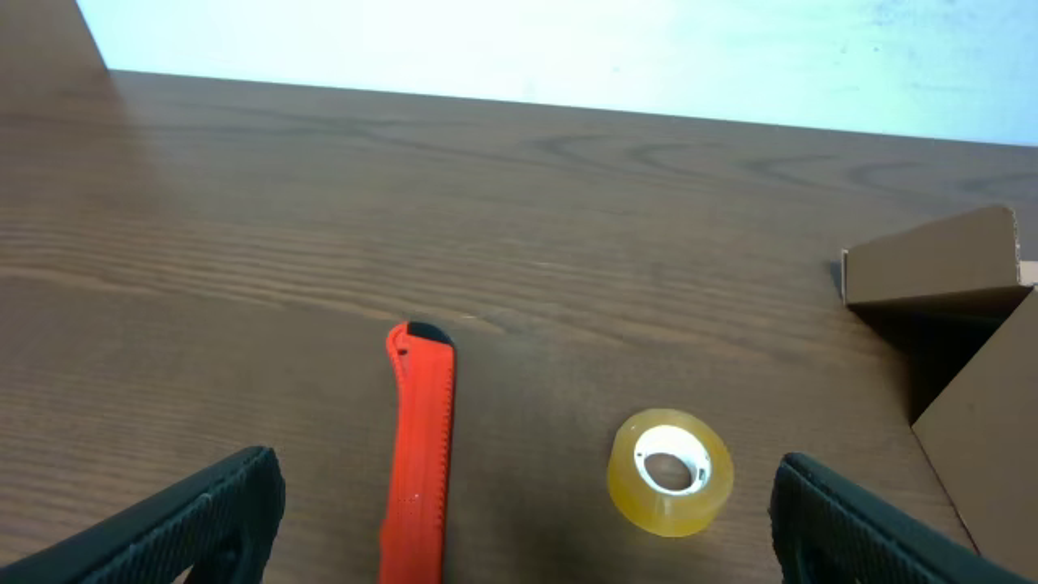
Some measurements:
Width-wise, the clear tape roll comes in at 2.2 inches.
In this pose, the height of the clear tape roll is 0.7 inches.
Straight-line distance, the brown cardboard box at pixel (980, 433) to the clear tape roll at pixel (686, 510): 5.4 inches.
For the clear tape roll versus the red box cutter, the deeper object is the red box cutter.
